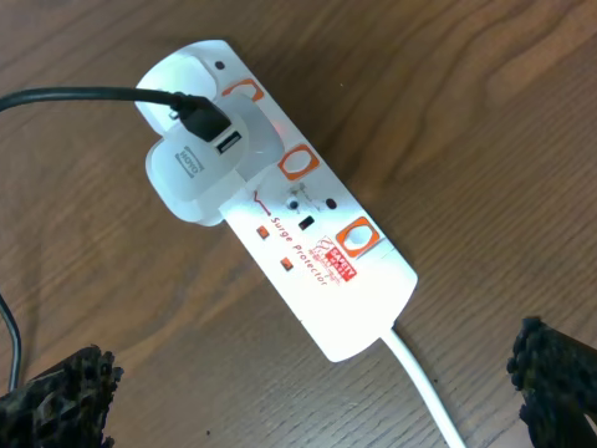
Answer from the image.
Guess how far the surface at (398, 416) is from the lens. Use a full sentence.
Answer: The range from the camera to the surface at (398, 416) is 22.7 cm.
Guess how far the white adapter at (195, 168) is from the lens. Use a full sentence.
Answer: The range from the camera to the white adapter at (195, 168) is 19.9 cm.
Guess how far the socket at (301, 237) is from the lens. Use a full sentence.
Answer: The range from the camera to the socket at (301, 237) is 22.2 cm.
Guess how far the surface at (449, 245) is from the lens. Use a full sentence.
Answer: The range from the camera to the surface at (449, 245) is 23.6 cm.
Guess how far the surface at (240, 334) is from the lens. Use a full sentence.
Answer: The range from the camera to the surface at (240, 334) is 24.5 cm.
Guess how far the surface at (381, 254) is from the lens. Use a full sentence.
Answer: The range from the camera to the surface at (381, 254) is 21.8 cm.
